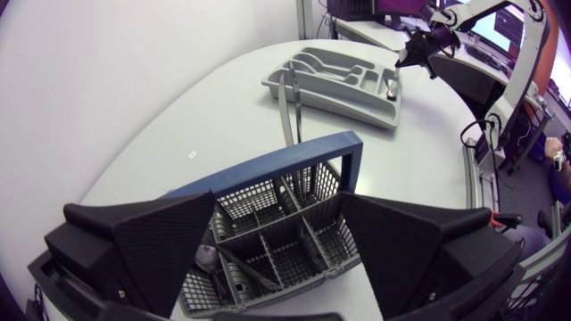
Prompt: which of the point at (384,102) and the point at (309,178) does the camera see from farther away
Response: Given the point at (384,102) and the point at (309,178), the farther one from the lens is the point at (384,102).

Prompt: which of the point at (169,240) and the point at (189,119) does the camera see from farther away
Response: Given the point at (169,240) and the point at (189,119), the farther one from the lens is the point at (189,119).

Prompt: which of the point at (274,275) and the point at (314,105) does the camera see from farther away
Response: Given the point at (274,275) and the point at (314,105), the farther one from the lens is the point at (314,105).

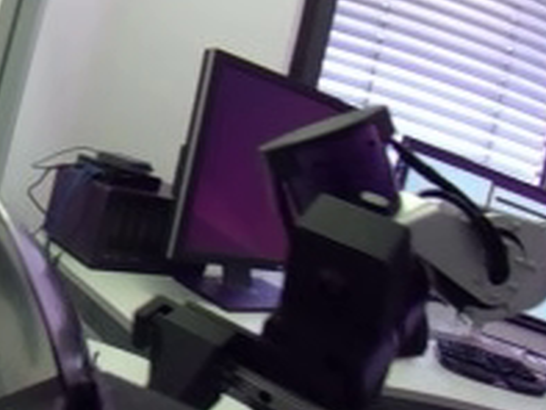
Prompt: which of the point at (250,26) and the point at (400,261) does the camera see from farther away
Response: Given the point at (250,26) and the point at (400,261), the farther one from the lens is the point at (250,26).

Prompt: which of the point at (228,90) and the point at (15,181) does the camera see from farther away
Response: Given the point at (228,90) and the point at (15,181), the farther one from the lens is the point at (15,181).

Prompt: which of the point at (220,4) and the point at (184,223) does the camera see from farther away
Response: Given the point at (220,4) and the point at (184,223), the farther one from the lens is the point at (220,4).

